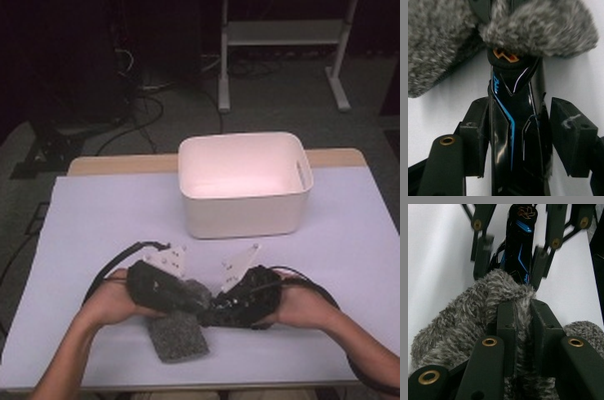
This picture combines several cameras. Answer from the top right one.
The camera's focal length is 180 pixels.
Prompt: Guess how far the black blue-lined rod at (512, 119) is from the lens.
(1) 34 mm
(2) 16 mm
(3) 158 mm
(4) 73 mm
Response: 4

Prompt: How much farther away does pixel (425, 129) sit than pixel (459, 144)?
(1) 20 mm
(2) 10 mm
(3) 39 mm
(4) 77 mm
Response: 4

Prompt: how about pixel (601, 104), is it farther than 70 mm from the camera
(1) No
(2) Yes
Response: 2

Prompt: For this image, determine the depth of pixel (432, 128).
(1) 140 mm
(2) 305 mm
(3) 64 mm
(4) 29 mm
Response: 1

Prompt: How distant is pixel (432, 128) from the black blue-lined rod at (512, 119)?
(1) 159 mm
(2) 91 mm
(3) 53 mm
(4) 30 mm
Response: 2

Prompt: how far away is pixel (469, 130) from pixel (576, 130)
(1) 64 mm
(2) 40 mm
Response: 2

